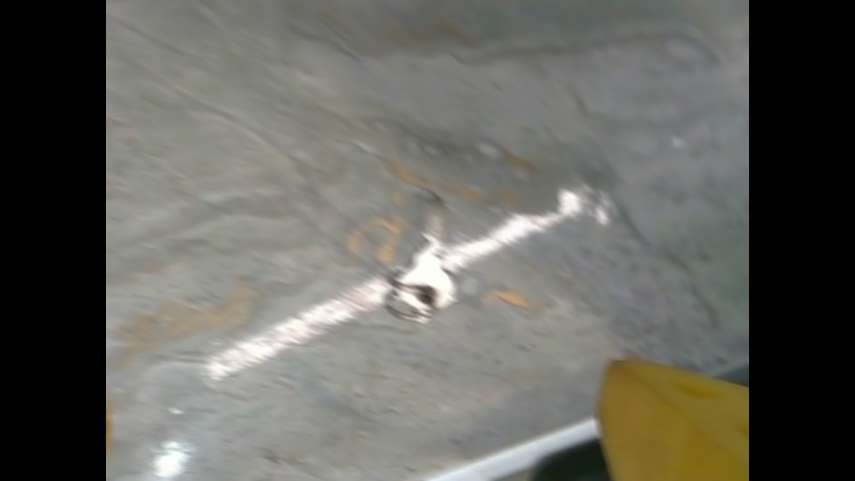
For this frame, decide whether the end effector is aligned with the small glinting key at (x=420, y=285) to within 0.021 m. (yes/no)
No
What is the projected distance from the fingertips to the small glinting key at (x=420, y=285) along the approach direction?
0.078 m
